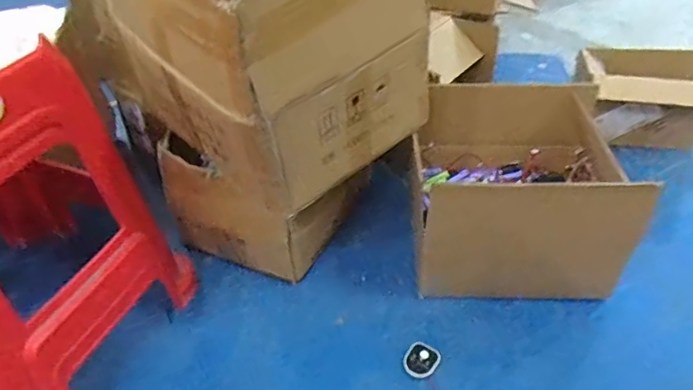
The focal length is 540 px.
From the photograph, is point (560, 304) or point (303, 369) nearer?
point (303, 369)

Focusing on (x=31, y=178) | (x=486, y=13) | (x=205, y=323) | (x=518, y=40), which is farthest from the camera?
(x=518, y=40)

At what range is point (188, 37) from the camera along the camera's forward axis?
64.9 cm

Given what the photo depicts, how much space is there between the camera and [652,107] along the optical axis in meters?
1.211

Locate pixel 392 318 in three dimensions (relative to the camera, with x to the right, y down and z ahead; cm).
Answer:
(8.0, 21.5, 94.1)

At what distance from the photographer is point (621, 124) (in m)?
1.251

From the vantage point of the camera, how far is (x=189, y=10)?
0.601 meters

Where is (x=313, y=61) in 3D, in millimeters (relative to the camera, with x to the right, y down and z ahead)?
(-52, -209, 846)

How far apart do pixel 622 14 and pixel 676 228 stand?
119.0cm

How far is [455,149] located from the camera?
1.112 m

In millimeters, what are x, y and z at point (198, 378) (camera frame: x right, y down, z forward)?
(-236, 292, 862)

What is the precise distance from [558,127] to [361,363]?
577 millimetres

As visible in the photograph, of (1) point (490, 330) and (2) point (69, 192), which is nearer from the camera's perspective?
(1) point (490, 330)

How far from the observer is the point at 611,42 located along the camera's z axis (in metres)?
1.923

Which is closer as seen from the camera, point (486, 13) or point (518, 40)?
point (486, 13)

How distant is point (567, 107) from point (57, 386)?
956mm

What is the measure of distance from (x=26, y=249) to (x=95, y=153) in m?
0.470

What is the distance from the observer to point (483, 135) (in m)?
1.102

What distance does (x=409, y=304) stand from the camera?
962 mm

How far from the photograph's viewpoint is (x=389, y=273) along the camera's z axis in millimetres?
1011

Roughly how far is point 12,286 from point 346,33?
2.581 ft

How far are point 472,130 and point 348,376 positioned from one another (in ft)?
1.797

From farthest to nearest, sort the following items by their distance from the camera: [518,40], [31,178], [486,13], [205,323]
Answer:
[518,40]
[486,13]
[31,178]
[205,323]
